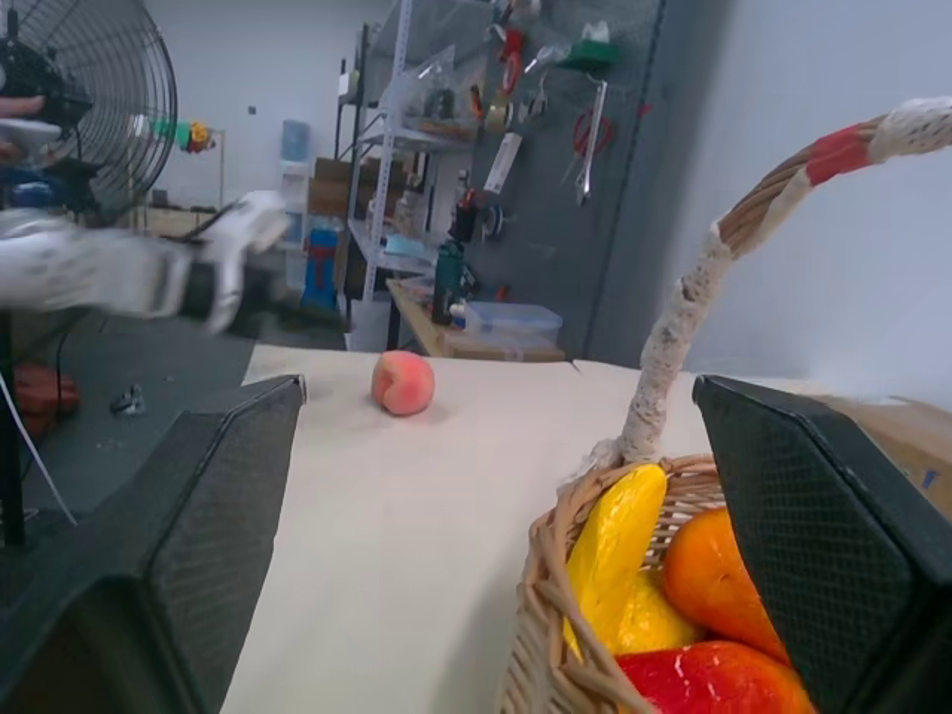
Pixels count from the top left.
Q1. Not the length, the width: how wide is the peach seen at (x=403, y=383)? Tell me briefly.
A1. Around 5.6 cm across.

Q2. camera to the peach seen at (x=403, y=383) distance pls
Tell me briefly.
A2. 52.1 cm from the camera.

